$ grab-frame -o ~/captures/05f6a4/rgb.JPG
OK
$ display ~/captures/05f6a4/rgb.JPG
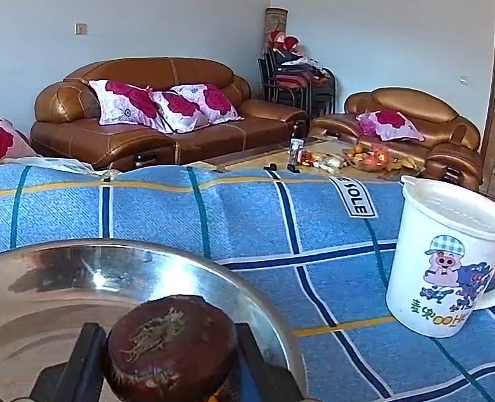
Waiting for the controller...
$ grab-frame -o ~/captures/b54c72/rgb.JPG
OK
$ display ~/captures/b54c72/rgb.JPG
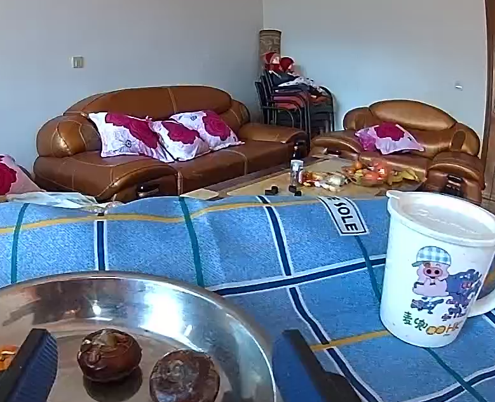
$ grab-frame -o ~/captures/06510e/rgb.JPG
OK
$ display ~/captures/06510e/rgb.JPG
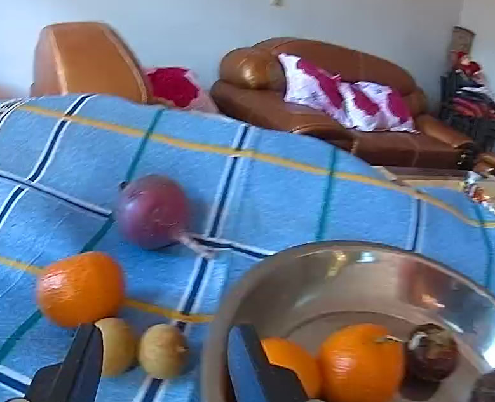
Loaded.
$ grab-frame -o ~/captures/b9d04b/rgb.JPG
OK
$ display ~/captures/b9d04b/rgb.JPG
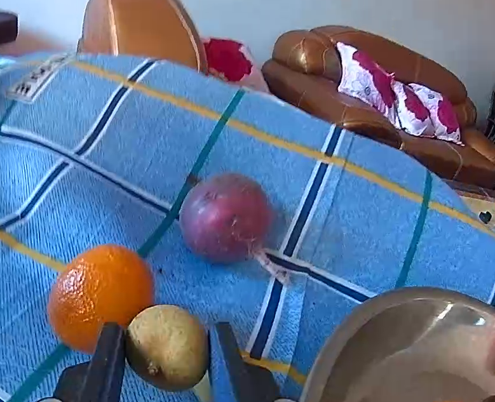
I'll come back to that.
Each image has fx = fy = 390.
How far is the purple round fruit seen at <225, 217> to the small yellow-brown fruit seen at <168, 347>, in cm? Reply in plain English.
The real-world distance between the purple round fruit seen at <225, 217> and the small yellow-brown fruit seen at <168, 347> is approximately 10.6 centimetres.
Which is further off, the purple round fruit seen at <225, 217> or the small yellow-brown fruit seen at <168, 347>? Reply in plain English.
Comparing the small yellow-brown fruit seen at <168, 347> and the purple round fruit seen at <225, 217>, the more distant object is the purple round fruit.
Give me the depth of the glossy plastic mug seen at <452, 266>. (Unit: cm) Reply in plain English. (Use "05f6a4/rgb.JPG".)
In camera coordinates, the glossy plastic mug seen at <452, 266> has a depth of 24.2 centimetres.
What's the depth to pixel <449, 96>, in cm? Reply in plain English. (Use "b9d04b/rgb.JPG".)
Looking through the camera, pixel <449, 96> is about 288.6 centimetres away.
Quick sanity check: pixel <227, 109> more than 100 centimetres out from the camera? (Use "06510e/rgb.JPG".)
Yes
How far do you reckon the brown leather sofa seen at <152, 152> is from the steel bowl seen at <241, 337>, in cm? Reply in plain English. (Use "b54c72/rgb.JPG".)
The distance of the brown leather sofa seen at <152, 152> from the steel bowl seen at <241, 337> is about 226.6 centimetres.
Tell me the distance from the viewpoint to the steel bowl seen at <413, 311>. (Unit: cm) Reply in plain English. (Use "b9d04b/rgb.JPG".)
Looking through the camera, the steel bowl seen at <413, 311> is about 19.9 centimetres away.
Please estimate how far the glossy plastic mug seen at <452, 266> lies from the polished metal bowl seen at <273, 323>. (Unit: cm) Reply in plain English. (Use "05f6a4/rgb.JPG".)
distance from the glossy plastic mug seen at <452, 266> to the polished metal bowl seen at <273, 323> is roughly 13.6 centimetres
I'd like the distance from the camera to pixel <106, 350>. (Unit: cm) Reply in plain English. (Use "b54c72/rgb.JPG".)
Pixel <106, 350> has a depth from the camera of 21.4 centimetres.
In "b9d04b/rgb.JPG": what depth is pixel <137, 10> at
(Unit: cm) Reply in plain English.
Pixel <137, 10> lies at roughly 109.4 centimetres from the camera.
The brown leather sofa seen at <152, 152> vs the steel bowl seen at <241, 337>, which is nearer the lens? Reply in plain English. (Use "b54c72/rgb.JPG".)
Measured from the camera, the closer of the brown leather sofa seen at <152, 152> and the steel bowl seen at <241, 337> is the steel bowl.
